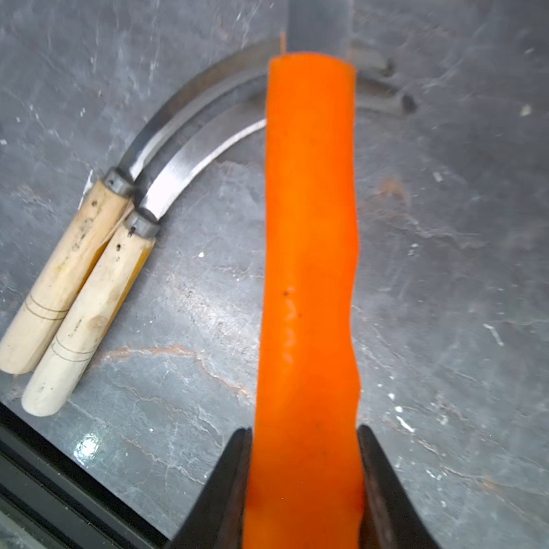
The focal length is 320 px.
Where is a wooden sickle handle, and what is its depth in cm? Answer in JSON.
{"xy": [39, 317], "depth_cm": 18.9}
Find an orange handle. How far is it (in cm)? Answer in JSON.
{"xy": [305, 488], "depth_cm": 6.5}
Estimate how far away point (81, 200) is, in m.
0.201
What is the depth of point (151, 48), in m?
0.183
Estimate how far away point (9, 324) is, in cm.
21.8
